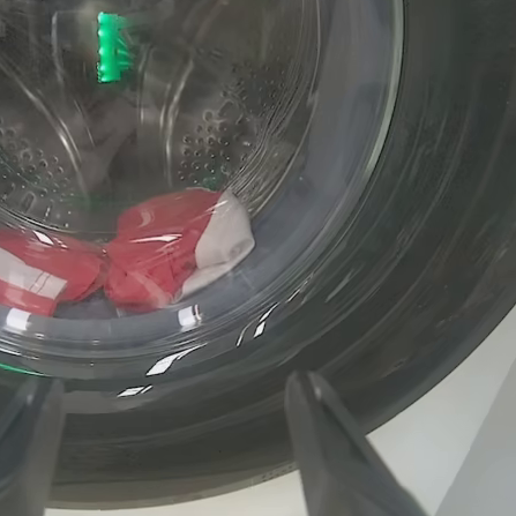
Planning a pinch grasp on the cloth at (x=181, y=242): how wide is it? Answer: 71 millimetres.
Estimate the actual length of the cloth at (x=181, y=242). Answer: 105 millimetres.
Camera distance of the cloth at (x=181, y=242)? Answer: 386 millimetres.
